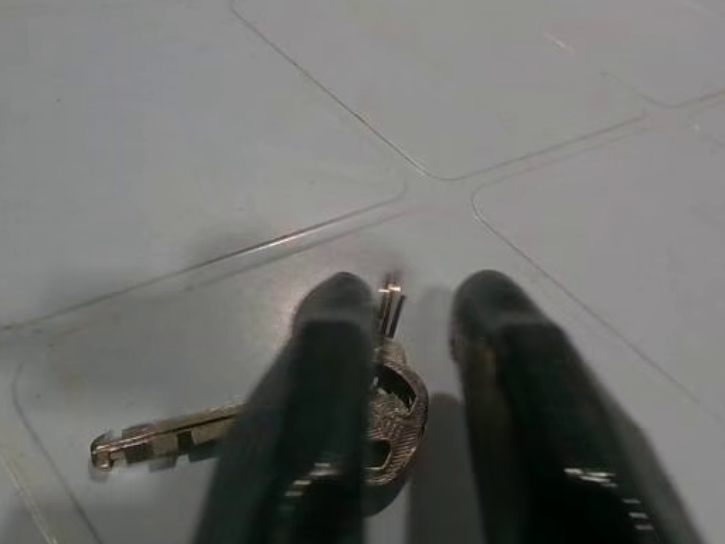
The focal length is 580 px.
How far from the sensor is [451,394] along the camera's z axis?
0.374ft

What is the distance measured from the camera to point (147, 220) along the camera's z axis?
134mm

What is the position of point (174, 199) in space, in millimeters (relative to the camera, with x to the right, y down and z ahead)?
(-45, -18, 139)

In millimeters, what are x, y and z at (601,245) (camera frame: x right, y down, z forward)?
(65, -7, 159)

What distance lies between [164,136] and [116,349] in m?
0.065

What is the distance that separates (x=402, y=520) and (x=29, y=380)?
7.1 centimetres

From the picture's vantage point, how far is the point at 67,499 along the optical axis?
0.309 feet

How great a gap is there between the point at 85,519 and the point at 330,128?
0.117m

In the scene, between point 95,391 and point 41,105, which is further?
point 41,105

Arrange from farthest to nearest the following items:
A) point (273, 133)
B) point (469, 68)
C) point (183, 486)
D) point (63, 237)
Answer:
1. point (469, 68)
2. point (273, 133)
3. point (63, 237)
4. point (183, 486)

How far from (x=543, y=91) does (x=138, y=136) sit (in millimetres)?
139

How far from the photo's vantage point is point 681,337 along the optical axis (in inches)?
5.60

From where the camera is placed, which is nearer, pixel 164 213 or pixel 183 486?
pixel 183 486

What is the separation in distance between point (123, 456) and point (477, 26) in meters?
0.205

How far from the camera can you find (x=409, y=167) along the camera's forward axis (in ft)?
0.538

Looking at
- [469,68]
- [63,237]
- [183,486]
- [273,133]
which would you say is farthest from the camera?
[469,68]

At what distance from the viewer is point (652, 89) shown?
0.227 metres

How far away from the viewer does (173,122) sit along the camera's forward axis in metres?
0.157

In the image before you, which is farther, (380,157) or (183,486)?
(380,157)

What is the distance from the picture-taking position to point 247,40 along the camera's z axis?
0.191 m

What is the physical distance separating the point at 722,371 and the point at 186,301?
12.5 centimetres

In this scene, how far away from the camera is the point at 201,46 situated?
7.23 inches

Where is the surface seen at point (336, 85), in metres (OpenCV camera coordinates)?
(-0.008, -0.059, 0.183)
